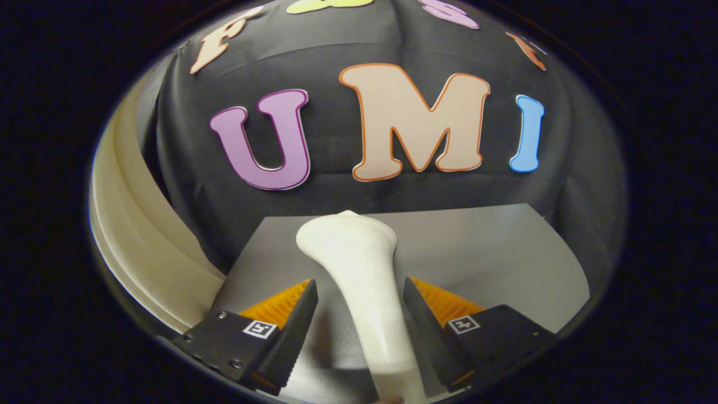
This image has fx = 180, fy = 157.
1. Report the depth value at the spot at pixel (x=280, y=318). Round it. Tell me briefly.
Approximately 0.08 metres.
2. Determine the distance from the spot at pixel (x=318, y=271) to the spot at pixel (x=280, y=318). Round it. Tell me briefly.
Looks like 0.17 metres.
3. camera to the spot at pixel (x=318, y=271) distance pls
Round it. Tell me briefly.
0.25 metres from the camera.
